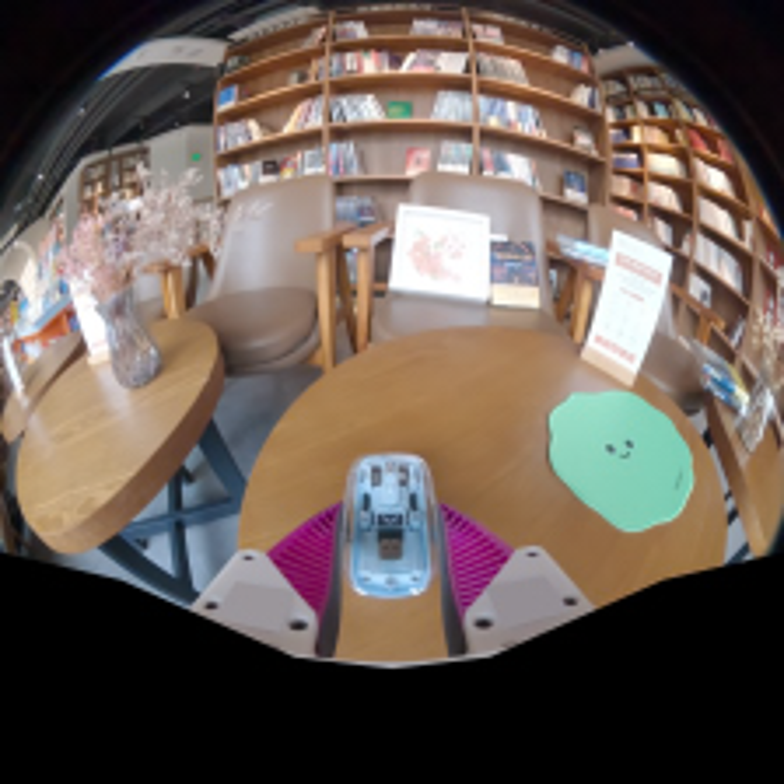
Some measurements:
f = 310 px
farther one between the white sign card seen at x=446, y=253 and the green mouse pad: The white sign card.
